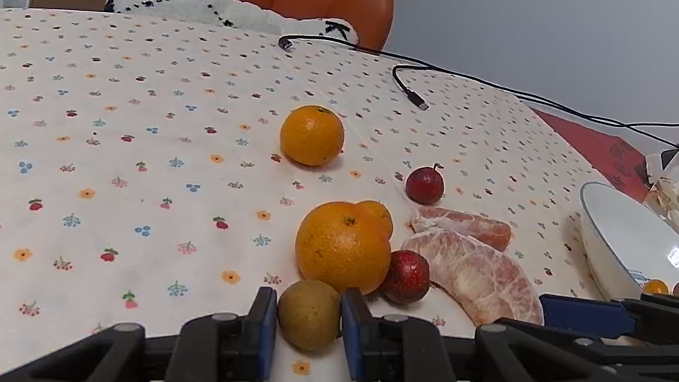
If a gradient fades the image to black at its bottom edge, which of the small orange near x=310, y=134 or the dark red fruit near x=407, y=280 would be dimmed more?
the dark red fruit
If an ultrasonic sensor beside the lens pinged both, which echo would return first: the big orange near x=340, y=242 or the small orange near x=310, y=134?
the big orange
